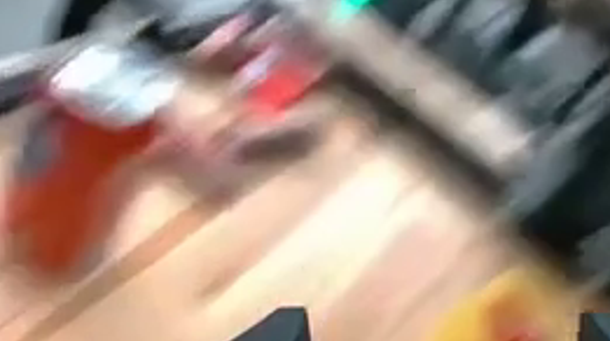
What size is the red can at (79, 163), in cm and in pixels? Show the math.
Real size ≈ 12.7 cm
Edge pixels: (40, 268), (123, 47)
Apparent size = √((123 − 40)² + (268 − 47)²) = 236 px
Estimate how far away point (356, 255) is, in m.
0.579
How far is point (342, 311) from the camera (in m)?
0.525
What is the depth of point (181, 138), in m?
0.541
